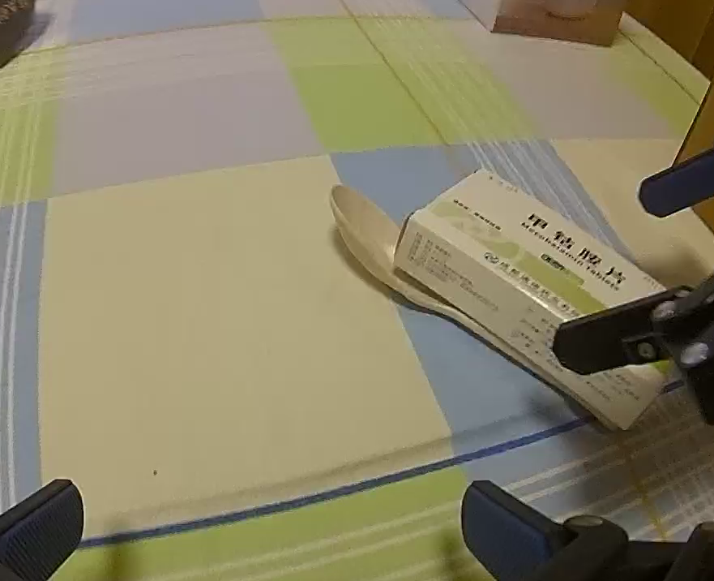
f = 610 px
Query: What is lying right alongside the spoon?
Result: A small medicine box with Chinese and English printing lies against the spoon.
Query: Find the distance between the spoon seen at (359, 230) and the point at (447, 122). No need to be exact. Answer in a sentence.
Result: Taking depth into account, the spoon seen at (359, 230) and the point at (447, 122) are 14 centimeters apart.
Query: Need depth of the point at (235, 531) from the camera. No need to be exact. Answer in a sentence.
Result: The distance between the lens and the point at (235, 531) is 18 centimeters.
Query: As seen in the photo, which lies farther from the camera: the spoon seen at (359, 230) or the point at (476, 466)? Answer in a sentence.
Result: Measured from the camera, the farther of the spoon seen at (359, 230) and the point at (476, 466) is the spoon seen at (359, 230).
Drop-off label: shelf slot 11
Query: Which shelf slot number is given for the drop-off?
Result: Slot 11
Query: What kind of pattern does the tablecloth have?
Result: It has a plaid pattern of large colored blocks crossed by thin stripes.
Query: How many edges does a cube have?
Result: A cube has twelve edges.
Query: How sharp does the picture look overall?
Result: Slightly soft and grainy
